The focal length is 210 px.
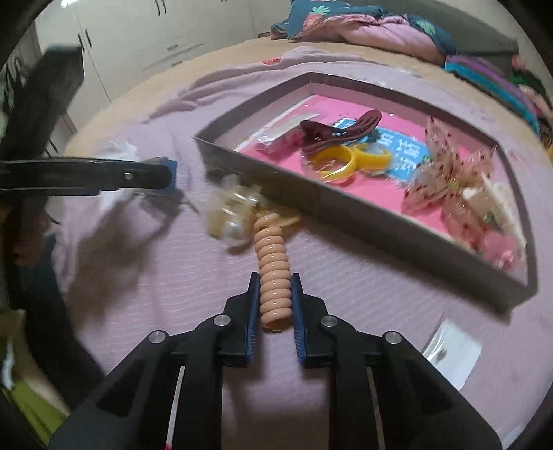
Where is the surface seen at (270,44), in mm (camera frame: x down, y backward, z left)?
(-1010, -852, 24)

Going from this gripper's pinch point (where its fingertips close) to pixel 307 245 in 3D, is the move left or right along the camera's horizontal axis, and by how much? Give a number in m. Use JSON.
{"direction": "right", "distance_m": 0.020}

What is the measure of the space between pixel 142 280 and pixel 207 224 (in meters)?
0.068

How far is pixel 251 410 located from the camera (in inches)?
3.21

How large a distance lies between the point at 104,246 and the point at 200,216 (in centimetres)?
11.3

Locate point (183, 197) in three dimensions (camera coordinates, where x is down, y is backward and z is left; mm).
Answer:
(-27, -177, 82)

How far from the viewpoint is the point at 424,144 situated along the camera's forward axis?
0.606 ft

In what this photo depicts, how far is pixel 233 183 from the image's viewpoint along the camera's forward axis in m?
0.142

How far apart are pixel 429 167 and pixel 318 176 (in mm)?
95

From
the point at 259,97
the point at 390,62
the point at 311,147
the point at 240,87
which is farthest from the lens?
the point at 390,62

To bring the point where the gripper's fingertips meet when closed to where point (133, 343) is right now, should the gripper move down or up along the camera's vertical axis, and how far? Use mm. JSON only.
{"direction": "down", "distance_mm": 43}

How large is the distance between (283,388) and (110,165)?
166 mm

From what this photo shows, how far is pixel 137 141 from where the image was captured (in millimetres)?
274

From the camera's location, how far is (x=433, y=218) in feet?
0.432

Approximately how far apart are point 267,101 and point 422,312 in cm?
25.5

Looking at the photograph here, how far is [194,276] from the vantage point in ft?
0.437

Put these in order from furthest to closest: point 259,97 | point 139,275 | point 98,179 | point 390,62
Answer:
1. point 390,62
2. point 259,97
3. point 139,275
4. point 98,179

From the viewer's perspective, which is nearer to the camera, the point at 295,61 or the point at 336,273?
the point at 336,273

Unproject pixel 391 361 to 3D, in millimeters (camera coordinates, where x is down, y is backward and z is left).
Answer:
(44, -52, -38)

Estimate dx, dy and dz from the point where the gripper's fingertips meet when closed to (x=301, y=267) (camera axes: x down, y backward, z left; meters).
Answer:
(-0.012, 0.001, -0.015)

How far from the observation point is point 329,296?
11.5 cm

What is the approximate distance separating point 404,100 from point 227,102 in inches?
10.36

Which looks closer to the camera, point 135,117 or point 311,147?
point 311,147

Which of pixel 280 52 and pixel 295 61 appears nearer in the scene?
pixel 295 61

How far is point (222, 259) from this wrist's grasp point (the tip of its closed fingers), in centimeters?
4.1

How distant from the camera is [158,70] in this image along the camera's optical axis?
140.8cm

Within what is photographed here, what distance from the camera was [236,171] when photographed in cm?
15.6
